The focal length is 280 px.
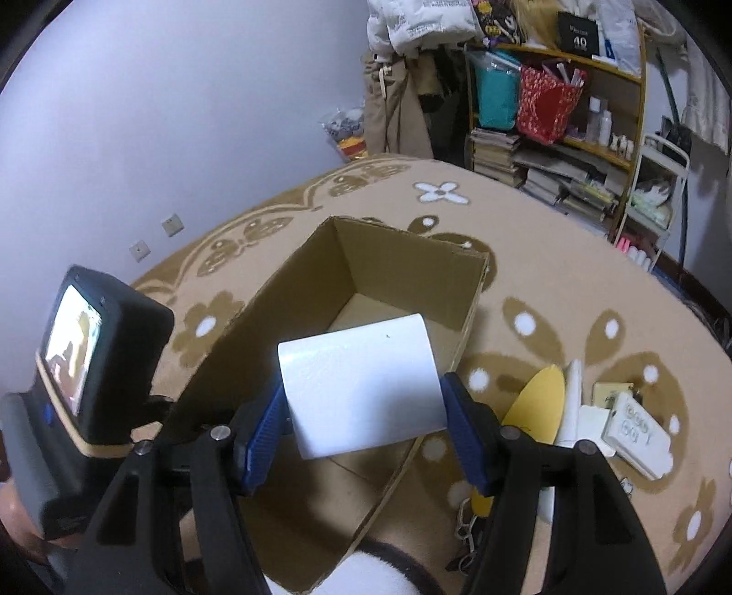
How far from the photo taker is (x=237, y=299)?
359mm

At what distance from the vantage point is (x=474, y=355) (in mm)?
257

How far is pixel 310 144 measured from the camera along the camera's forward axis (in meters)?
1.187

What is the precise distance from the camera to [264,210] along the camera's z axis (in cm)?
54.1

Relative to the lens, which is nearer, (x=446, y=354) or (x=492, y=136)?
(x=446, y=354)

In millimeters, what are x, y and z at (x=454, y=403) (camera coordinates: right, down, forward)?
(32, 36, 94)

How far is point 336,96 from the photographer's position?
109.2 centimetres

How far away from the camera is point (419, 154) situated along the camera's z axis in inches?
43.90

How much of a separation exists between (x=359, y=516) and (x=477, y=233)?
36.3 cm

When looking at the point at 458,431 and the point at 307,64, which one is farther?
the point at 307,64

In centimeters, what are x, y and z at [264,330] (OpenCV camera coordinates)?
(-8.0, 2.1, 21.6)

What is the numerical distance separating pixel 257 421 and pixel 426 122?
1300mm

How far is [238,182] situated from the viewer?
111.9 centimetres

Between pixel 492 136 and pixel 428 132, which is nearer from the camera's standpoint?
pixel 492 136

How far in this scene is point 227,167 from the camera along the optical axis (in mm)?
1050

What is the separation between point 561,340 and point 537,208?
0.885ft

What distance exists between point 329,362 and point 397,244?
144 millimetres

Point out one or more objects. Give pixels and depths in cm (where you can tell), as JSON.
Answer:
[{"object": "open brown cardboard carton", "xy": [403, 266], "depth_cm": 24.4}, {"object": "metal chain", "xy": [467, 527]}]
